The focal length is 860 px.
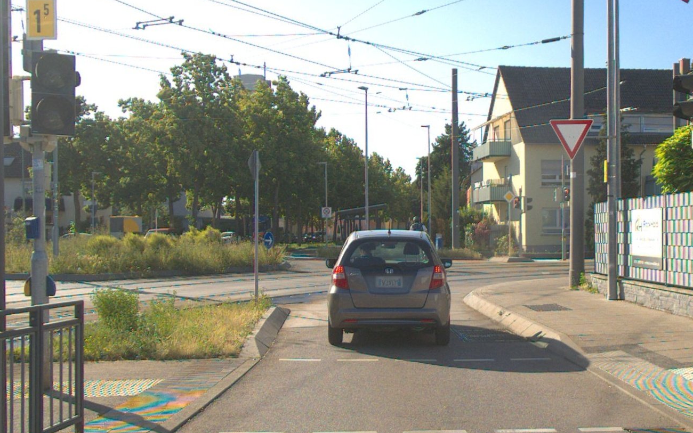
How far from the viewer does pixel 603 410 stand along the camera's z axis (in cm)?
735

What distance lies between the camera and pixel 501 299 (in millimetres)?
17137

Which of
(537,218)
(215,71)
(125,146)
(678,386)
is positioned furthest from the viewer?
(125,146)

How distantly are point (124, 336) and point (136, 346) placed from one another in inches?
11.5

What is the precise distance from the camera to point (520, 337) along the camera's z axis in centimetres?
1253

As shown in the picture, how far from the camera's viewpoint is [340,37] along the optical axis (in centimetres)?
2373

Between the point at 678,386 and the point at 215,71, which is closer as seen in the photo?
the point at 678,386

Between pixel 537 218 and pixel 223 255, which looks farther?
pixel 537 218

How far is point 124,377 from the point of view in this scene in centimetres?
930

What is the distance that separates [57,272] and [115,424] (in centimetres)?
1950

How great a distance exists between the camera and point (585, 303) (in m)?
15.5

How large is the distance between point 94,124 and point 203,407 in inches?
2306

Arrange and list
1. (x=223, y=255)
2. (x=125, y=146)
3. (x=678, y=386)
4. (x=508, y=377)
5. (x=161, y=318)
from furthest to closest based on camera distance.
(x=125, y=146), (x=223, y=255), (x=161, y=318), (x=508, y=377), (x=678, y=386)

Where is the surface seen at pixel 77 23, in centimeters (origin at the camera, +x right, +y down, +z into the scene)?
(-259, -177, 854)

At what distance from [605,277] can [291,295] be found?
755 cm

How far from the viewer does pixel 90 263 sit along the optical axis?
26087mm

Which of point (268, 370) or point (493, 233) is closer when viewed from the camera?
point (268, 370)

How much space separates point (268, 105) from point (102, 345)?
57.2 meters

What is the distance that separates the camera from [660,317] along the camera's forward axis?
1291cm

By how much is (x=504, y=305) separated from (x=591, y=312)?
2.27 m

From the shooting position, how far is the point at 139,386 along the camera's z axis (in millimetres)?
8652

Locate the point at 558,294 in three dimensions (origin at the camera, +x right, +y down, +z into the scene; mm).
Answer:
(4367, 1532, 17476)

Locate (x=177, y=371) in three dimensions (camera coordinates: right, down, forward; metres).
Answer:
(-1.85, 1.63, 9.63)
